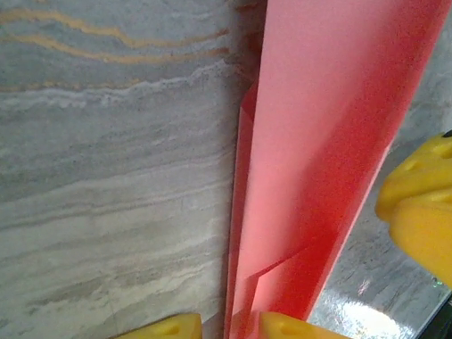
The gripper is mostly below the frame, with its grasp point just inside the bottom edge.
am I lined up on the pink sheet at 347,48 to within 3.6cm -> no
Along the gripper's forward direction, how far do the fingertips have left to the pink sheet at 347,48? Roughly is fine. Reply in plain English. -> The axial distance from the jaws to the pink sheet at 347,48 is 0.03m.
